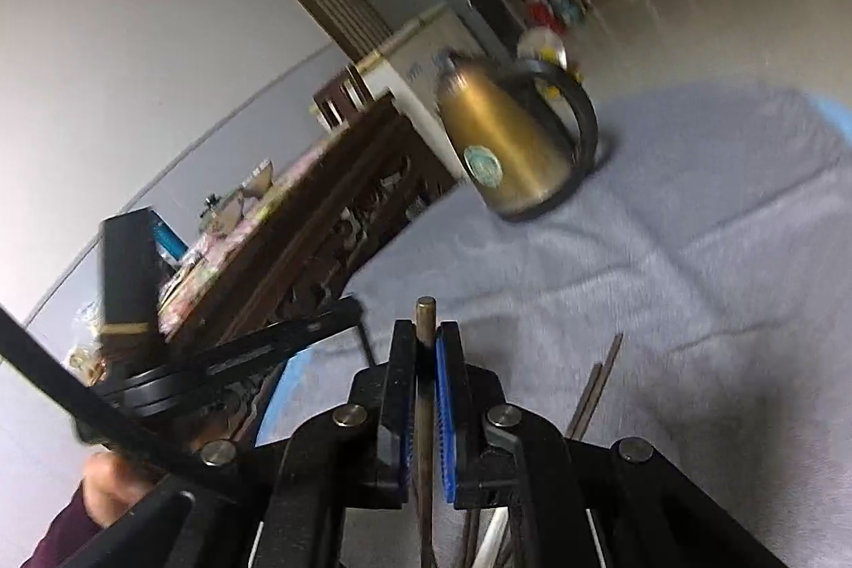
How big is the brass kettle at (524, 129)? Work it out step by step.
Physical size ≈ 19.4 cm
Opposite edges: (493, 67), (561, 203)
Size in the image = √((561 - 493)² + (203 - 67)²) = 152 px
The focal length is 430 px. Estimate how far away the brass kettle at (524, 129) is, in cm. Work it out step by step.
Depth = focal length × physical size / size in the image = 430 × 19.4 / 152 = 54.9 cm
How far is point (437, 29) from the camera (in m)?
2.248
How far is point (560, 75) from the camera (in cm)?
45.4
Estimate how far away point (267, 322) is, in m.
0.688
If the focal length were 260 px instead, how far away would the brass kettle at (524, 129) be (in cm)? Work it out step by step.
Depth = focal length × physical size / size in the image = 260 × 19.4 / 152 = 33.2 cm
